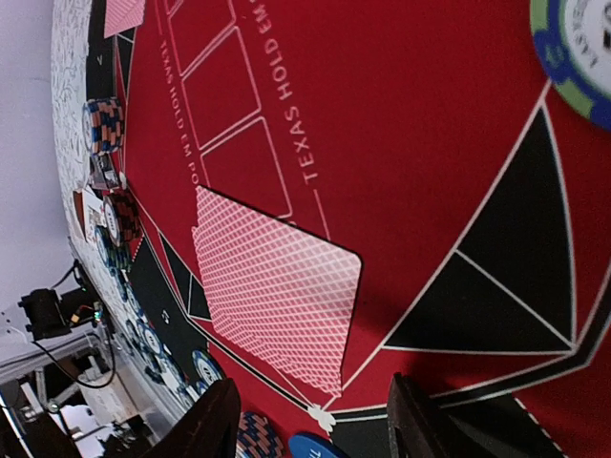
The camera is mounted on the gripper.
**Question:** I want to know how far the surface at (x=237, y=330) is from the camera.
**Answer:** Approximately 15.7 cm

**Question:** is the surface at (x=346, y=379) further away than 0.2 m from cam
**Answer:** No

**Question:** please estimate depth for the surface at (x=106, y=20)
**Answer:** Approximately 18.5 cm

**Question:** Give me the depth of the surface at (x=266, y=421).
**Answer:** Approximately 17.1 cm

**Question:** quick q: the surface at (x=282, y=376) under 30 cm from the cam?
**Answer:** Yes

